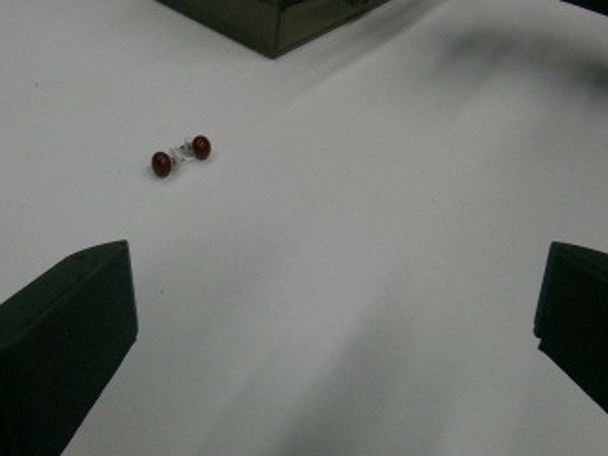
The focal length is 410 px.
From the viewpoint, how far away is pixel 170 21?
29.5cm

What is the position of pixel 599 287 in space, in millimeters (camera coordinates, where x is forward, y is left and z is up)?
(73, -52, -10)

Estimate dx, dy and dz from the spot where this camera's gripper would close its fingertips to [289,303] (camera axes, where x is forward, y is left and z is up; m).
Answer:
(0.049, 0.014, -0.023)

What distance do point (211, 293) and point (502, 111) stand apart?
9.51 inches

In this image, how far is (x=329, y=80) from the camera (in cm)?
27.6

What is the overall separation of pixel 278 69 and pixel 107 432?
23.1 centimetres

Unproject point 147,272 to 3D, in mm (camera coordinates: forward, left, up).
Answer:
(160, 62, -18)

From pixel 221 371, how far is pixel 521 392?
11.0 centimetres

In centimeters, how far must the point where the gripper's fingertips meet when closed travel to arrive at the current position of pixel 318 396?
5.8

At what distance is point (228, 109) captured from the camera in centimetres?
23.8

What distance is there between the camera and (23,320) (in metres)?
0.061

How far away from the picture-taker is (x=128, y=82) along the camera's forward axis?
240mm

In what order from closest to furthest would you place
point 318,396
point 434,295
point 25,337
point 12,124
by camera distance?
point 25,337 < point 318,396 < point 434,295 < point 12,124

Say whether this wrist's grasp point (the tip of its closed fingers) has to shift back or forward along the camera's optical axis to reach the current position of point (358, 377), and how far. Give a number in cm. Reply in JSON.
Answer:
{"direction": "forward", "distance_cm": 3.4}

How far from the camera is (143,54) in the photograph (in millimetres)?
262

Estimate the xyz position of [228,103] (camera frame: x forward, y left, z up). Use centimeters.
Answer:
(24.1, 4.4, 7.3)

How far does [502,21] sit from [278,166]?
333 millimetres

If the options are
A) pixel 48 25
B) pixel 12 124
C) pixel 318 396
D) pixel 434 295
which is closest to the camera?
pixel 318 396

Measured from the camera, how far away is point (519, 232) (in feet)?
0.688

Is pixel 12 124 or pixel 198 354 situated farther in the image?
pixel 12 124

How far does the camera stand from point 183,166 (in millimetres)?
201

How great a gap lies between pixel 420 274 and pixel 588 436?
81mm

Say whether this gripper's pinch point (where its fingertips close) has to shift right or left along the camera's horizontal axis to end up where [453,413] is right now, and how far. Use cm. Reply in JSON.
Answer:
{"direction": "right", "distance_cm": 4.3}

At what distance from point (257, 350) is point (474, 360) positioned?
0.083m

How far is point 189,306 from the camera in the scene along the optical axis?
0.154 m

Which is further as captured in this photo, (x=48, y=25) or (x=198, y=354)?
(x=48, y=25)

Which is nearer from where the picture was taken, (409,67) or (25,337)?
(25,337)
